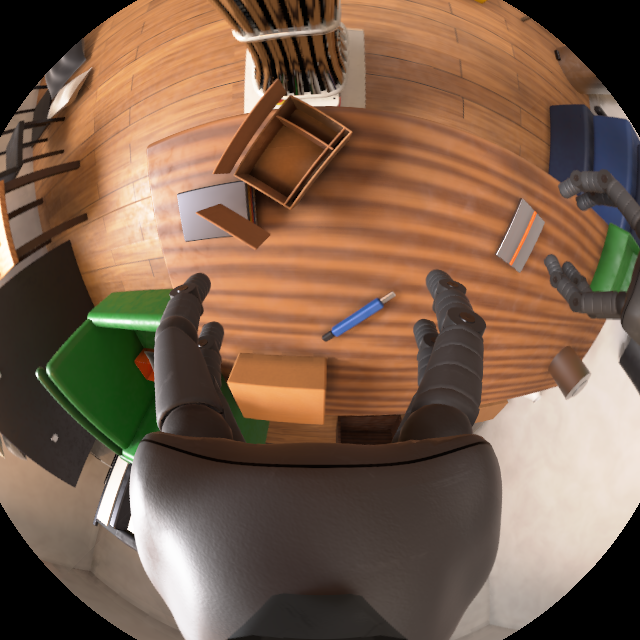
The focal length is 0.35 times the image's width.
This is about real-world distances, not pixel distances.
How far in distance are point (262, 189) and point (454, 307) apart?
28.9 centimetres

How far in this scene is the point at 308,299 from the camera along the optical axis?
1.419ft

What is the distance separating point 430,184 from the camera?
0.945ft

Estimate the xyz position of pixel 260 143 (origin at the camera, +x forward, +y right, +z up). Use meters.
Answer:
(0.235, -0.084, 0.248)

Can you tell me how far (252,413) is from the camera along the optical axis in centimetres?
52.2

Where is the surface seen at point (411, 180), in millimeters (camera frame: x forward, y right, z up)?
(289, 148, 225)

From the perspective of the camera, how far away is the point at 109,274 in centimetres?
115.6

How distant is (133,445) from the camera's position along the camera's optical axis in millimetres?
818

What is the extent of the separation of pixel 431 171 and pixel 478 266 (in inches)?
8.42

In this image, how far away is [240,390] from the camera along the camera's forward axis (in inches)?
18.18

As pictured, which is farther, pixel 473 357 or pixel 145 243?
pixel 145 243

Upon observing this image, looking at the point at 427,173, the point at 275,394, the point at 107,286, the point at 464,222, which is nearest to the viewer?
the point at 427,173

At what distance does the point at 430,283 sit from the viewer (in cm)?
11.6

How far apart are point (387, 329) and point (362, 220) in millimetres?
239

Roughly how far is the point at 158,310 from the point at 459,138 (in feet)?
3.261

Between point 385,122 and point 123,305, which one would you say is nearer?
point 385,122

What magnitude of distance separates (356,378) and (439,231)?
0.406 metres

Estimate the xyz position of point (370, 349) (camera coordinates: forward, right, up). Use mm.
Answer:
(504, 117, -69)

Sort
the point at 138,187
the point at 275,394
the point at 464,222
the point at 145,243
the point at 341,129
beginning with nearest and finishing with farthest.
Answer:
the point at 341,129, the point at 464,222, the point at 275,394, the point at 138,187, the point at 145,243

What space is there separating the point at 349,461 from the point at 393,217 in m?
0.375

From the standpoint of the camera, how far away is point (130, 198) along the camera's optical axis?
85.2 centimetres

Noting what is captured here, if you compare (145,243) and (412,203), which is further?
(145,243)

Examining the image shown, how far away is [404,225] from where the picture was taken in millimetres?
336
